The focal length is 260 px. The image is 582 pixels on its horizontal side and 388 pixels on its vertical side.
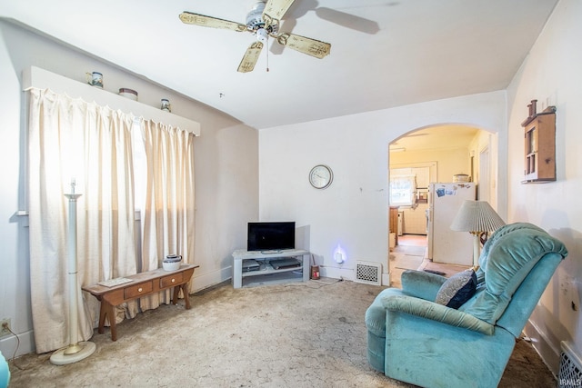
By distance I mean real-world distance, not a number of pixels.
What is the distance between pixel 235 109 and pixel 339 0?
221 cm

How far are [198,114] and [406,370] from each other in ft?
11.3

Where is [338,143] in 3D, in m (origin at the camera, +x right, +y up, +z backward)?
(0.74, 0.78, -3.93)

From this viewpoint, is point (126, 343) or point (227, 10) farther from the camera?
point (126, 343)

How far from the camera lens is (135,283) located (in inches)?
90.2

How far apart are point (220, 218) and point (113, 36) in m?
2.41

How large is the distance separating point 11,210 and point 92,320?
1.12 meters

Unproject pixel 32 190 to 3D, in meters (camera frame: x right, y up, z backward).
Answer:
(-1.93, 0.03, -1.91)

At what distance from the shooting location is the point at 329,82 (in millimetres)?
2725

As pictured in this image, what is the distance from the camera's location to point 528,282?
1369mm

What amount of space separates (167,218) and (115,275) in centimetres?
73

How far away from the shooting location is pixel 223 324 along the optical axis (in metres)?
2.46

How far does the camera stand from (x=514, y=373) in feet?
5.72

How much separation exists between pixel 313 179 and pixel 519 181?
248 centimetres

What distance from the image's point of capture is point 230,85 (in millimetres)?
2789

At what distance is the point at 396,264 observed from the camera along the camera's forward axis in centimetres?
465

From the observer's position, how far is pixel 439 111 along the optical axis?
10.7 ft

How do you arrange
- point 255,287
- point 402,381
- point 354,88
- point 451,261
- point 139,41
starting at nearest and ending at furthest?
point 402,381 → point 139,41 → point 354,88 → point 255,287 → point 451,261

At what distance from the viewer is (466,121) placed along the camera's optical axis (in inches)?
123

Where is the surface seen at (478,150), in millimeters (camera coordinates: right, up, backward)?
(3468, 806, -4715)

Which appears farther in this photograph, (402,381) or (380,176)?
(380,176)

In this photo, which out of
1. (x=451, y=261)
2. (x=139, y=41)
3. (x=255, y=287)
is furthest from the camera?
(x=451, y=261)

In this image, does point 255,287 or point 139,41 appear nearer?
point 139,41
